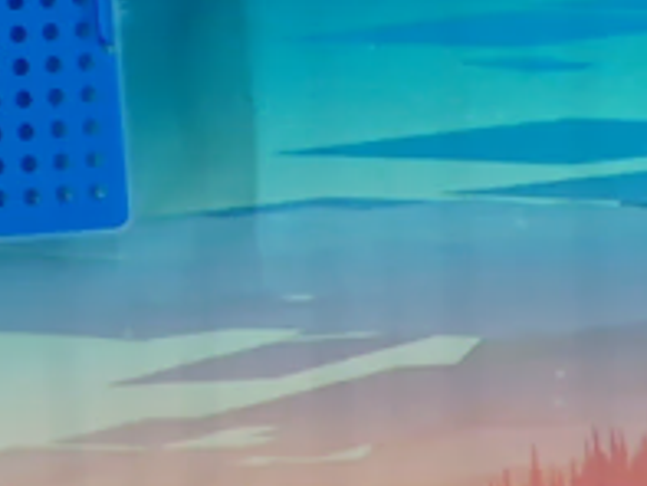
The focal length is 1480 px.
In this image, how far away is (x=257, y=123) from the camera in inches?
17.62

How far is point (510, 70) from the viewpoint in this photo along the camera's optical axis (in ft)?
1.469

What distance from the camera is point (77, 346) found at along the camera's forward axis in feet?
1.472

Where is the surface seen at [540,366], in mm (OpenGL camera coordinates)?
(66, -37, -450)

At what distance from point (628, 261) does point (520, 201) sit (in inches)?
1.48

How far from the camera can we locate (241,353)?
0.449 metres

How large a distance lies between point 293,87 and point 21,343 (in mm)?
113

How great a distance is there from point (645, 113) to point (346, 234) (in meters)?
0.098

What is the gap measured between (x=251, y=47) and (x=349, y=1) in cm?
3.3

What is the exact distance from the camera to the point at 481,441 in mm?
450

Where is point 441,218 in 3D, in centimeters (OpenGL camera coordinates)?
(3.6, 0.7, -44.9)

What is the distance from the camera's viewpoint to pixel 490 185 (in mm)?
449

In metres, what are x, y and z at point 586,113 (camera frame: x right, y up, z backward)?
(0.080, 0.039, -0.448)

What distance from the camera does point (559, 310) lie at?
0.450 metres

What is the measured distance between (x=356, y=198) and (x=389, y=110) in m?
0.029

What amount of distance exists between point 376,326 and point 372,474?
1.76 inches

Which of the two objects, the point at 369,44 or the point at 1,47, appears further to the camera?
the point at 369,44

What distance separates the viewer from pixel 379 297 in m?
0.449

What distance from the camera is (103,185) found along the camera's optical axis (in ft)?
1.362

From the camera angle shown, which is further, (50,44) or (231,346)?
(231,346)
